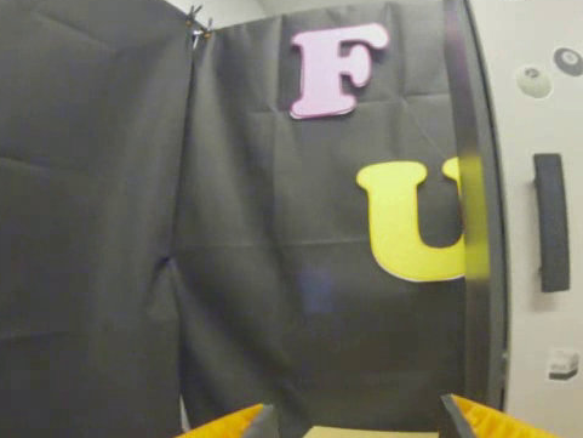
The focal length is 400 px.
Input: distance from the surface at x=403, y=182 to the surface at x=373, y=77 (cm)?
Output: ~37.9 cm
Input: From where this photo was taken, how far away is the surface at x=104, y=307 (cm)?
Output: ~85.0 cm
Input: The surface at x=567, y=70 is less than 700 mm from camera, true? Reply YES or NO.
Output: YES
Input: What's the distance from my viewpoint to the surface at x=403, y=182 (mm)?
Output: ~909 mm
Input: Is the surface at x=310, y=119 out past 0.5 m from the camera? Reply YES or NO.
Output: YES
